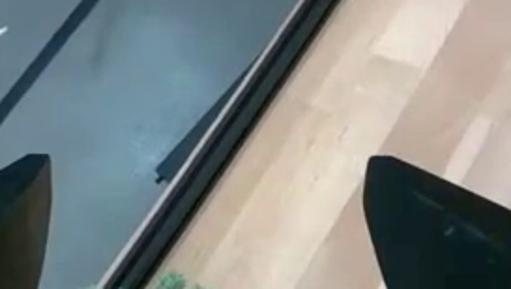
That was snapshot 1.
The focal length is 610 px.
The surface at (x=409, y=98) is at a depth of 0.51 m.
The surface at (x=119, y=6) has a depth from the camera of 2.00 m.
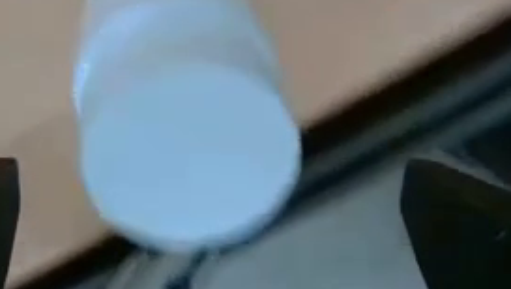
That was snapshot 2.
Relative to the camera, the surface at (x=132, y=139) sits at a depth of 0.09 m.
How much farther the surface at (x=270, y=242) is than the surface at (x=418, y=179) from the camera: 0.09 m.
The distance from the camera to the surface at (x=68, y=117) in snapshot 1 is 1.81 m.
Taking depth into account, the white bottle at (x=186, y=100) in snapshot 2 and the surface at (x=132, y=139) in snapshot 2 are 0.01 m apart.
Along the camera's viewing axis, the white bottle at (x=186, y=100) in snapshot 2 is 0.09 m out.
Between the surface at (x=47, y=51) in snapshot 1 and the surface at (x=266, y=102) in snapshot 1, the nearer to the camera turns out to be the surface at (x=266, y=102) in snapshot 1.
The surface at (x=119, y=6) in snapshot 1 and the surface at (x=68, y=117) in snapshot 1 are 0.45 m apart.
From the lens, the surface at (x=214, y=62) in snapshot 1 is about 1.75 m away.
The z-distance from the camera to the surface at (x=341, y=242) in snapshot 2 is 0.20 m.
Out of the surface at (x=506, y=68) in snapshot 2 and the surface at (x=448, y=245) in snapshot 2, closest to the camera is the surface at (x=448, y=245) in snapshot 2.
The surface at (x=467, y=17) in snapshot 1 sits 0.53 m from the camera.
